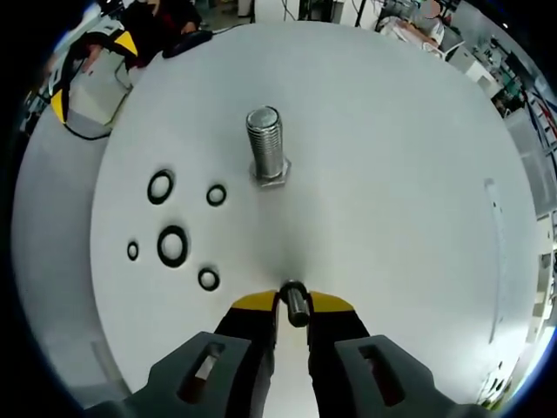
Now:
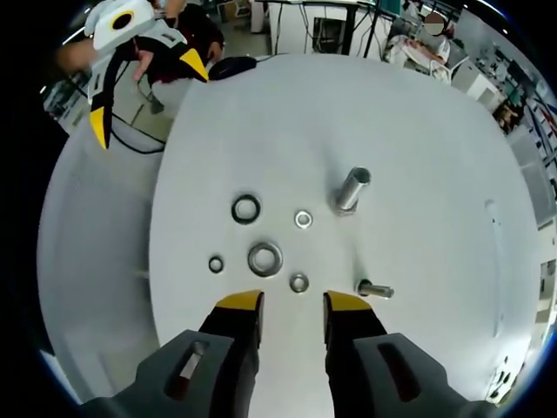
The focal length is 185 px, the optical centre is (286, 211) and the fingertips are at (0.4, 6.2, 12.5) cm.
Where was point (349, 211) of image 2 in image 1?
[276, 180]
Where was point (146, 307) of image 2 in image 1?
[93, 303]
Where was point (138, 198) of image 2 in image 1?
[85, 186]
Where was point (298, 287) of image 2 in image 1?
[208, 282]
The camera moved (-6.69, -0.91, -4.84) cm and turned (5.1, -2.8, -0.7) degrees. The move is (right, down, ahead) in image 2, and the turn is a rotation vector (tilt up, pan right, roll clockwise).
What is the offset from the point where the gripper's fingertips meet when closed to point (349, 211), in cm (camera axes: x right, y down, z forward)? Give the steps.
Match in image 1: (276, 180)
Lens distortion: small
Without the rotation = (276, 180) rotated by (-5.1, 2.8, 0.7) degrees = (285, 197)
Shift in x = 285 - 349 = -64 px
Pixels from centre = 285 - 286 = -1 px
Depth = (focal length * move right - pixels from centre * move ahead) / shift = (185 * (-6.69) - (-1) * (-4.84)) / (-64) = (-1237.65 - 4.84) / (-64) = -1242.49 / (-64) = 19.4 cm
Right of the camera: about 6.9 cm
Down from the camera: about -0.1 cm
From the fingertips = (right, down, depth) - fingertips = (6.9, -0.1, 19.4) - (0.4, 6.2, 12.5) = (6.5, -6.3, 6.9) cm
Between the fingers? no
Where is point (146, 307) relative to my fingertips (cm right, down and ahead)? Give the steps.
Match in image 1: (93, 303)
Lens distortion: too large to triangulate
Estimated depth: about 16.8 cm
Right of the camera: about -18.6 cm
Down from the camera: about 12.8 cm
From the fingertips = (right, down, depth) - fingertips = (-18.6, 12.8, 16.8) - (0.4, 6.2, 12.5) = (-19.0, 6.6, 4.3) cm
Between the fingers? no
